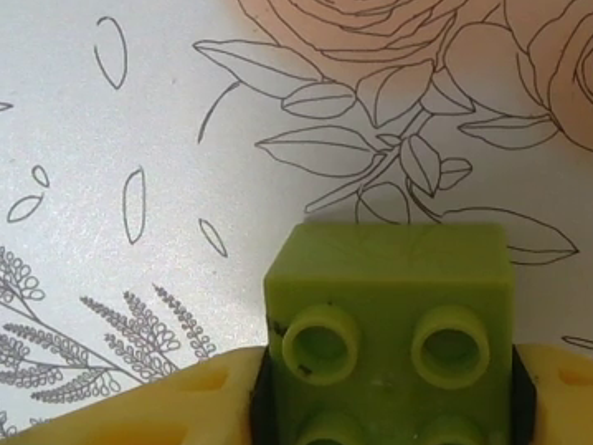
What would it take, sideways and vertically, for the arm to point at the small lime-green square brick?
0.1 cm left, then 1.5 cm up
